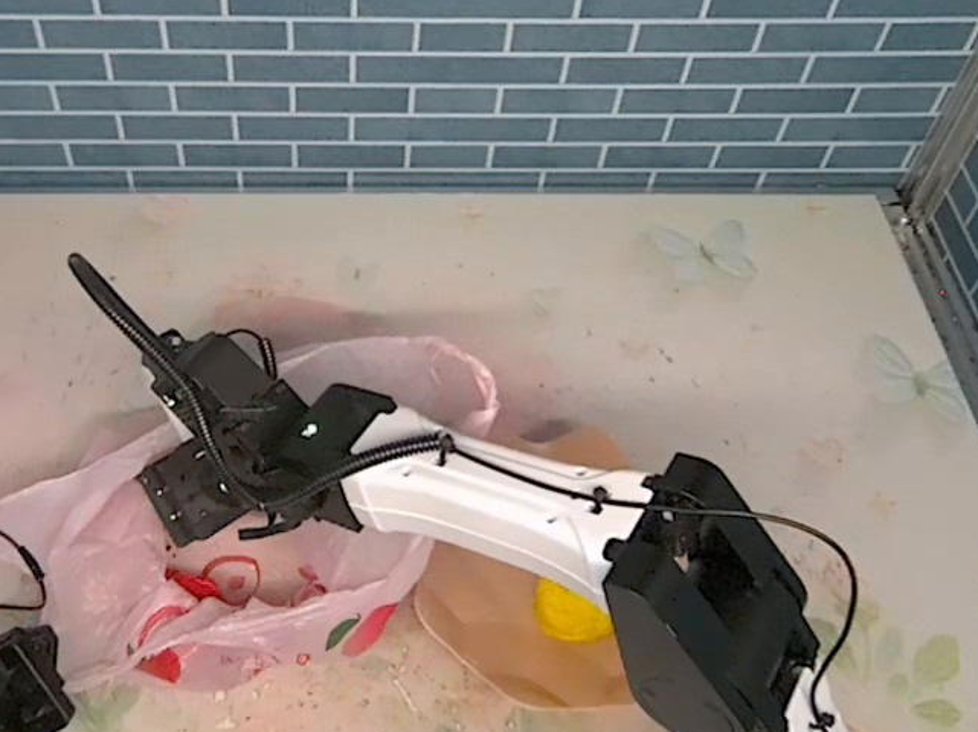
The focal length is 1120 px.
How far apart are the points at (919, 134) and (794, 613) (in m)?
0.812
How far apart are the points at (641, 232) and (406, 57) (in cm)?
32.1
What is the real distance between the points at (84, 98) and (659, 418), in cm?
66.4
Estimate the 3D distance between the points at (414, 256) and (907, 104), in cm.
54.7
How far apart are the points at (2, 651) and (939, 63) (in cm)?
103.7
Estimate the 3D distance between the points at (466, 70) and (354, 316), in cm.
27.5
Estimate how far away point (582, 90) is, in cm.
116.8
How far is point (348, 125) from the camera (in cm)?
120.4
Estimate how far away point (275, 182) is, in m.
1.269
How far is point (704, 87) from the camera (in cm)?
117.0
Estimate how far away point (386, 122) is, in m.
1.197
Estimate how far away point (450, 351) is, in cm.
78.3
